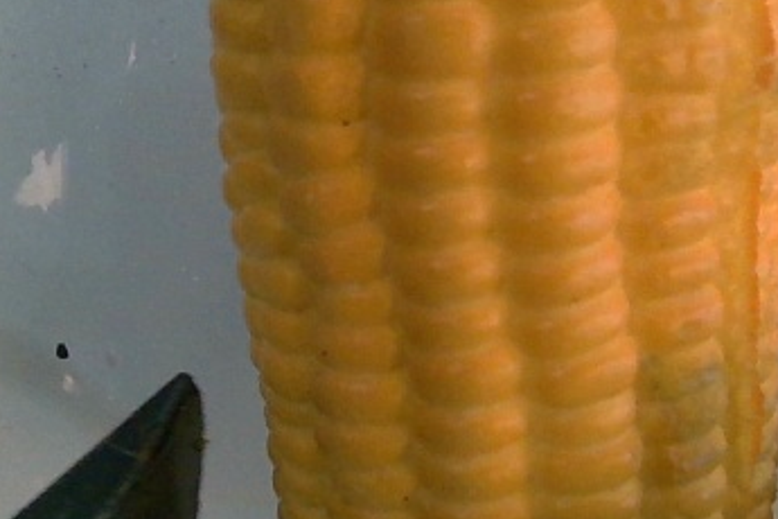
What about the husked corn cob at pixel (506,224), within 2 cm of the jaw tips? Nope
